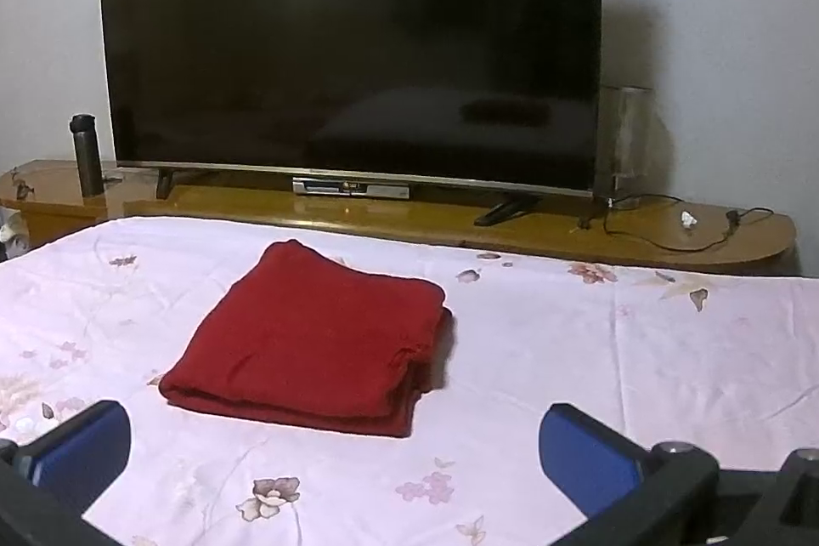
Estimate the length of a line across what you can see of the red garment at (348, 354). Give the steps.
Real size ≈ 22.5 cm
Opposite edges: (207, 315), (429, 376)
Apparent size = sqrt((429 - 207)^2 + (376 - 315)^2) = 230 px
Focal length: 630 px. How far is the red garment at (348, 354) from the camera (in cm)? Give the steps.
Distance from the camera = focal length * real size / apparent size = 630 * 22.5 / 230 = 61.6 cm
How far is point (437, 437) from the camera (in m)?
0.487
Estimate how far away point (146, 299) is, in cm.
73.2
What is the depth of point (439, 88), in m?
1.248
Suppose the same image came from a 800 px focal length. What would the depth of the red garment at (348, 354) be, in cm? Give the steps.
Distance from the camera = focal length * real size / apparent size = 800 * 22.5 / 230 = 78.3 cm
